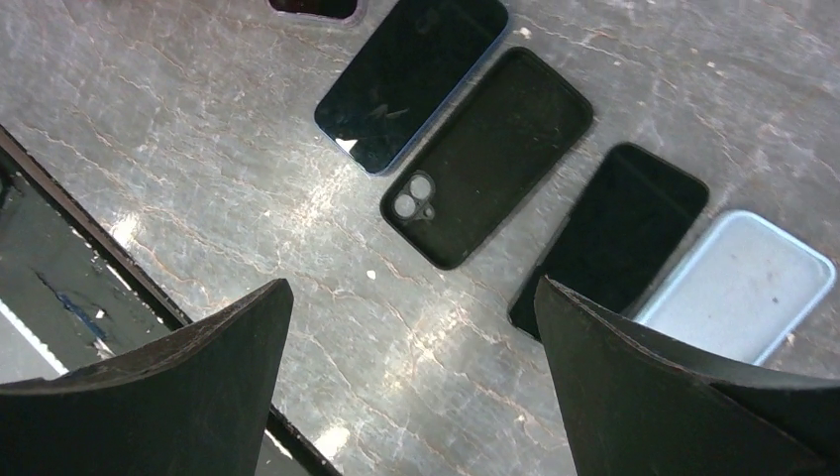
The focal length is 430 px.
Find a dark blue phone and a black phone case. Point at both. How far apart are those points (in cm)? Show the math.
Dark blue phone: pixel (436, 35), depth ≈ 29.5 cm
Black phone case: pixel (683, 192), depth ≈ 27.5 cm
Gap in the image plane ≈ 19.5 cm
Depth gap = 29.5 − 27.5 = 2.0 cm
Total distance = √(gap in the image plane² + depth gap²) = √(19.5² + 2.0²) = 19.6 cm
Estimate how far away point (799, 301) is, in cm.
27.0
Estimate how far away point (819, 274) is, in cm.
26.6
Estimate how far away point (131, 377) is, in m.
0.07
